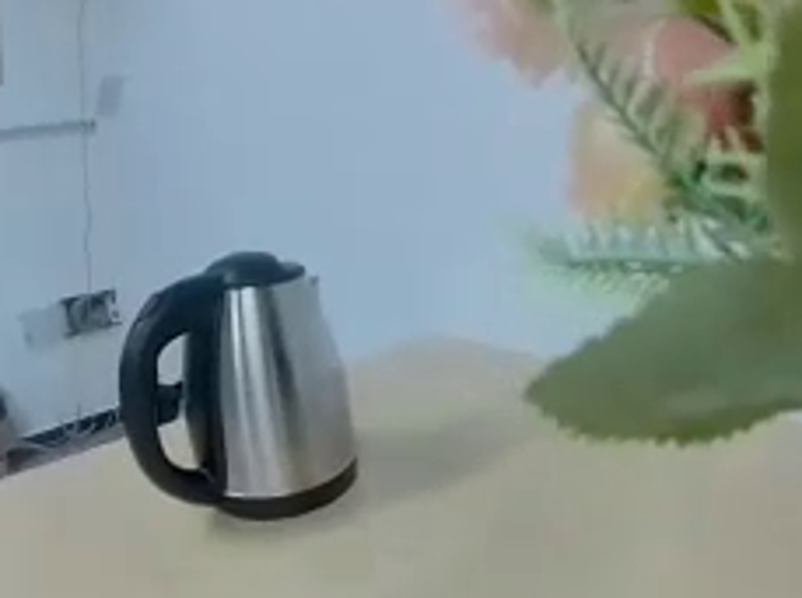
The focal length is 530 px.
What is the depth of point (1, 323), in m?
2.038
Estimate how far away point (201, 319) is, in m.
0.402
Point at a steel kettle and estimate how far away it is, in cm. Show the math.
Position in the image: (260, 375)
Edges: (194, 279), (270, 515)
Size in the image = sqrt((270 - 194)^2 + (515 - 279)^2) = 248 px
Actual size: about 20.7 cm
Depth = focal length * actual size / size in the image = 530 * 20.7 / 248 = 44.2 cm
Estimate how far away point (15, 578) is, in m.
0.370
